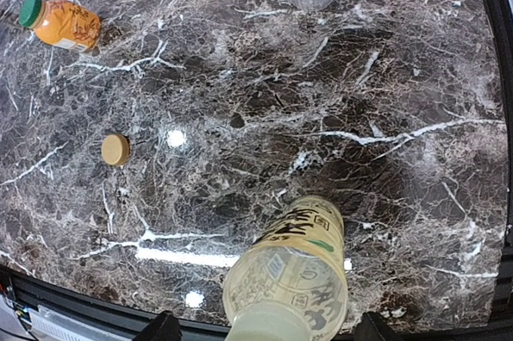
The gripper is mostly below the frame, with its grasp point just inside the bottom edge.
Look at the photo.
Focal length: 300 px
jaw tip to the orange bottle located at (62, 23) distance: 405mm
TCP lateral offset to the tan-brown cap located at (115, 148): left: 190mm
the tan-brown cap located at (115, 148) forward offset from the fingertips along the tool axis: 254mm
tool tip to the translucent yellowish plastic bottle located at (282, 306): 10mm
